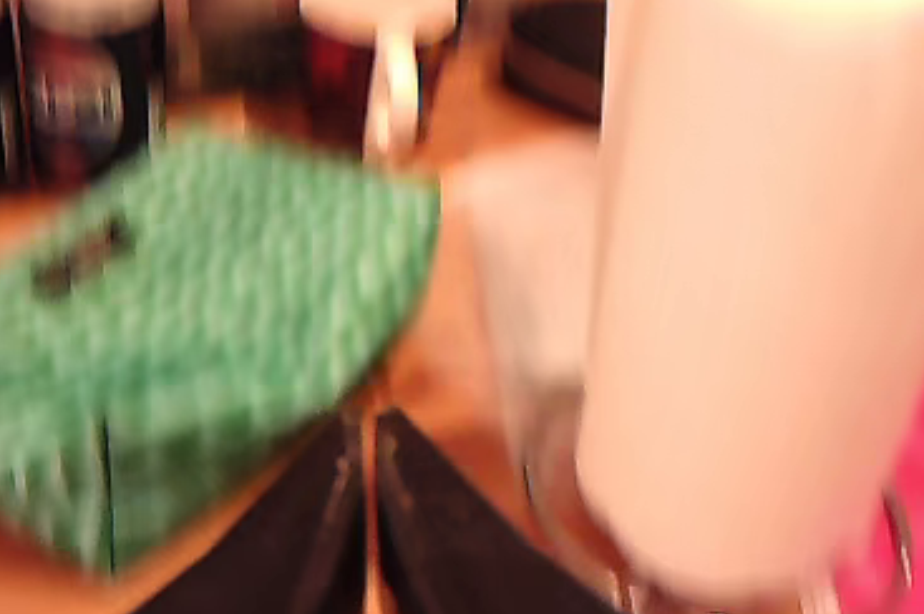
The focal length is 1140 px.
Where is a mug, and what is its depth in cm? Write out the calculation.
Position in the image: (376, 6)
Edges: (305, 54), (446, 54)
Size in pixels = 446 - 305 = 141 px
Physical size ≈ 7.1 cm
Depth = focal length · physical size / size in pixels = 1140 · 7.1 / 141 = 57.4 cm
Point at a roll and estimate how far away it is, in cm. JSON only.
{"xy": [834, 84], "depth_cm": 25.2}
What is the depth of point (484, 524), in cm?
10.2
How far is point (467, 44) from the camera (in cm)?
69.5
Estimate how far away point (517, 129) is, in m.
0.63
